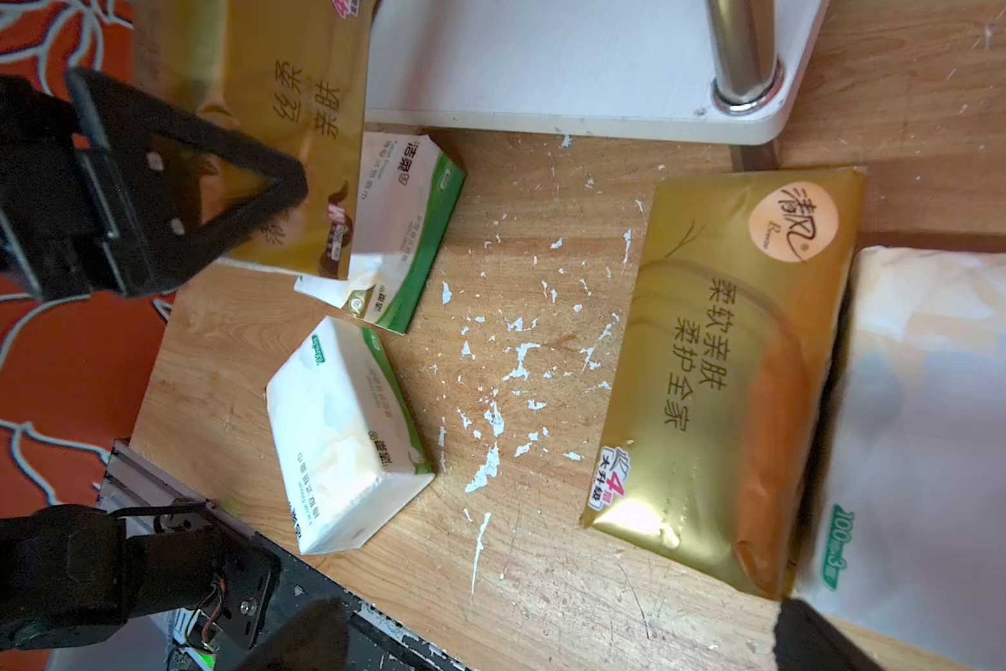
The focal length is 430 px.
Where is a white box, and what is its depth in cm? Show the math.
Pixel: (356, 467)
Edges: (276, 448), (410, 417)
Size in the image = √((410 − 276)² + (448 − 417)²) = 138 px
Real size ≈ 9.8 cm
Depth = focal length × real size ÷ size in the image = 430 × 9.8 ÷ 138 = 30.5 cm
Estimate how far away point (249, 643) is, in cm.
36.4
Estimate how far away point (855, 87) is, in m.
0.238
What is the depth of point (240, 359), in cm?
47.3
